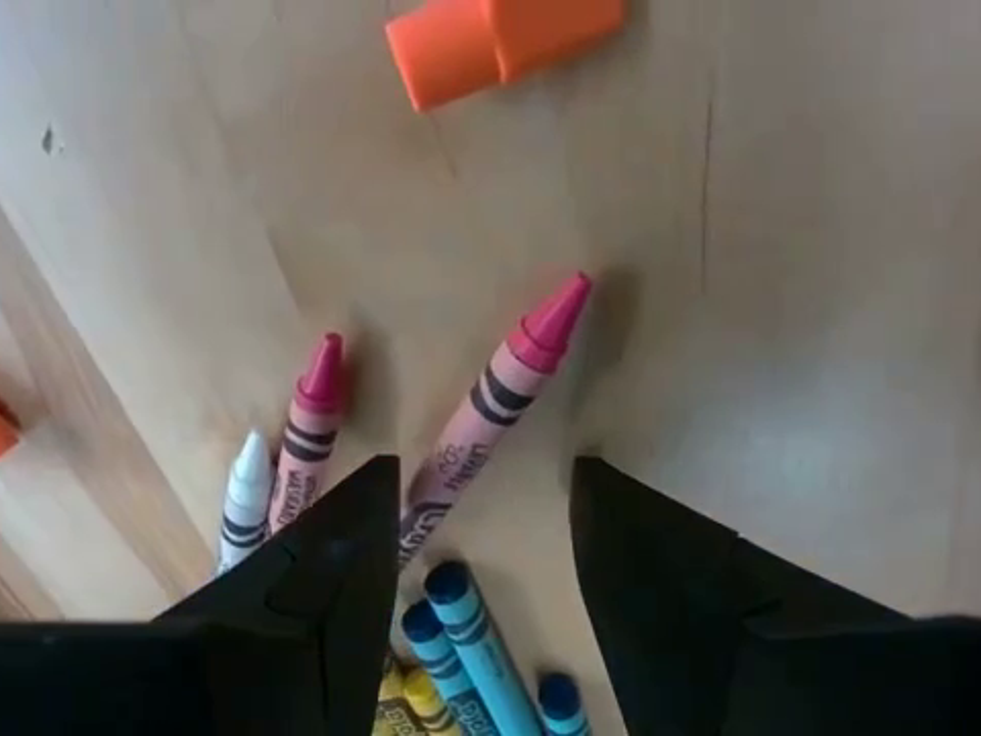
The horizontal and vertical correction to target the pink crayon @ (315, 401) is 3 cm to the left and 2 cm up.
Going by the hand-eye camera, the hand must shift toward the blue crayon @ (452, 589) down.
